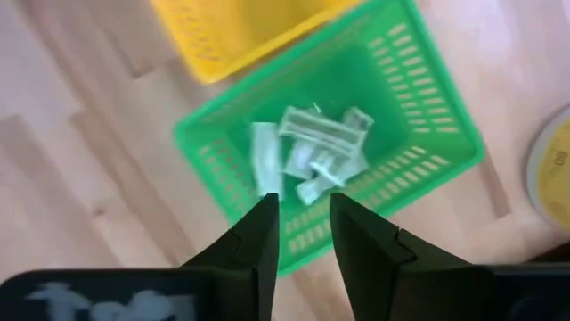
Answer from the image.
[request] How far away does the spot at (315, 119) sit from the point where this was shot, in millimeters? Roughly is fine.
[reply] 214
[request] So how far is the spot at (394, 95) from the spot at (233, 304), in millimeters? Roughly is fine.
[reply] 206
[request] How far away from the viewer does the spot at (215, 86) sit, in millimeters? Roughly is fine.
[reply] 215
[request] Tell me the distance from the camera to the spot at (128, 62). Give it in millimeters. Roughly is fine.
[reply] 210
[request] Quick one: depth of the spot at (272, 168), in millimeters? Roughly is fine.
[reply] 221
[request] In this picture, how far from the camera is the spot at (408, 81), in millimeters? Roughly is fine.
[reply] 192
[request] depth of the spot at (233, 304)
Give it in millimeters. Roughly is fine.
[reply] 41
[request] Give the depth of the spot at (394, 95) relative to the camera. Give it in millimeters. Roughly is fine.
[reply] 214
